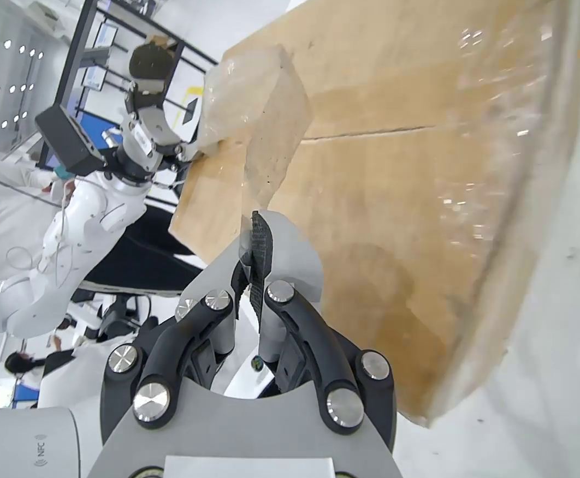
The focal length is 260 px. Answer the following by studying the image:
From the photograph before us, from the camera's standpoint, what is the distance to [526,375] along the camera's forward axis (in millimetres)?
198

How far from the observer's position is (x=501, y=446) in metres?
0.199

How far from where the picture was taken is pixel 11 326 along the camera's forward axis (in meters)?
0.396

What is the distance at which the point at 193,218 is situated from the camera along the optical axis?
0.950 ft

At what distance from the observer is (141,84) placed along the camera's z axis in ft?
0.895

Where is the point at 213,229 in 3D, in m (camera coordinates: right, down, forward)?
(-0.079, -0.010, 0.256)

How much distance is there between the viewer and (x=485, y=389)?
21.4 centimetres

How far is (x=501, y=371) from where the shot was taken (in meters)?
0.209

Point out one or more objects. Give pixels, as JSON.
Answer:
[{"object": "lifted tape strip", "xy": [264, 125]}]

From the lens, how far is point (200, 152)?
11.76 inches

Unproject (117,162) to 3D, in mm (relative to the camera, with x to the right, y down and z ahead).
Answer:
(-235, -103, 323)
